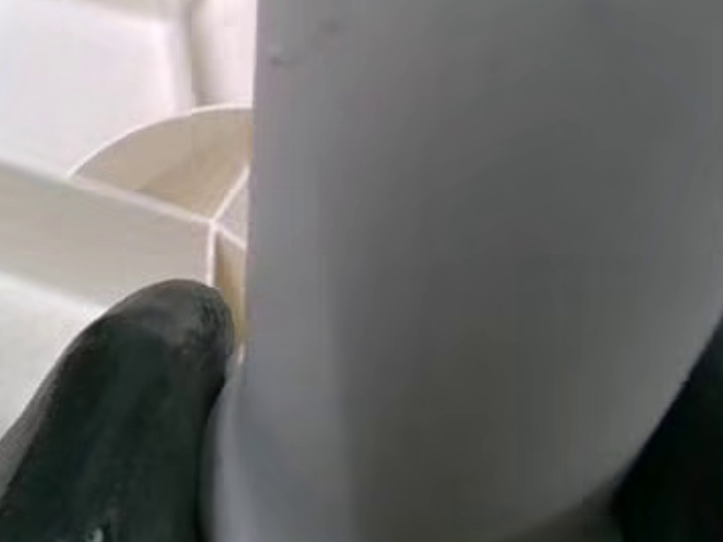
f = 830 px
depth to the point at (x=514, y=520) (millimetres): 65
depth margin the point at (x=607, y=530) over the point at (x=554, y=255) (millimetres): 21
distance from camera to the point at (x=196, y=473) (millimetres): 71
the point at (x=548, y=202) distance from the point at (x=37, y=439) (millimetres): 41
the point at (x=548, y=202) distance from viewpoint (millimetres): 51
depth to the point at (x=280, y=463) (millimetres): 67
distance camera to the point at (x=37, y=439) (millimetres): 62
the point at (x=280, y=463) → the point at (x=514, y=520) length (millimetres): 19
